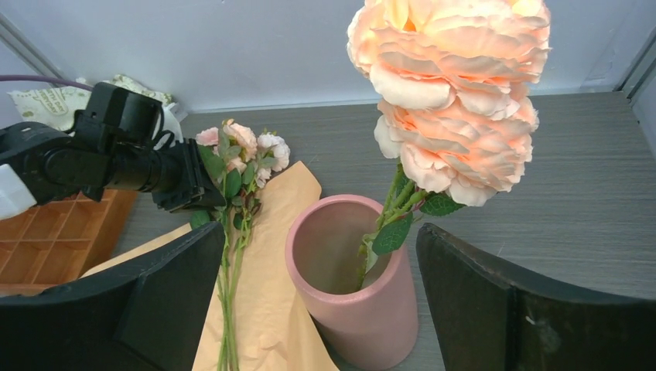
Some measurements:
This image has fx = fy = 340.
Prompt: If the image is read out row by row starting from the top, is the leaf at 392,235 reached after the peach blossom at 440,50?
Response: yes

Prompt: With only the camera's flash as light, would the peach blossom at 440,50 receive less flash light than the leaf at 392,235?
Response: no

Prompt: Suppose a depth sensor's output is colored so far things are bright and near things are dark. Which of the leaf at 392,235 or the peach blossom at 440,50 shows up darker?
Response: the peach blossom

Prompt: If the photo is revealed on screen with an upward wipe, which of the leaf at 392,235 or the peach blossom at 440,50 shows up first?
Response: the leaf

